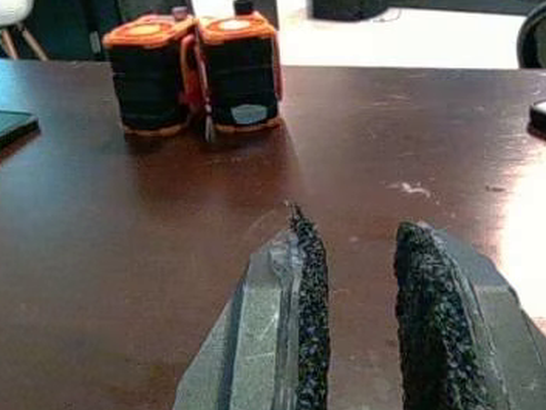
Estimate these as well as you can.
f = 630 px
### How far is the point at x=34, y=177 from where the picture was taken?
Roughly 0.479 m.

### How far is the point at x=498, y=404 from where the picture was taken?
Roughly 0.071 m.

### How far is the point at x=59, y=194 from where the picture was taken?
Roughly 0.448 m.

### How far is the point at x=480, y=237 from where the picture was taken?
Roughly 0.344 m.

### How far is the point at x=486, y=358 from where the picture was taken?
Roughly 0.076 m.

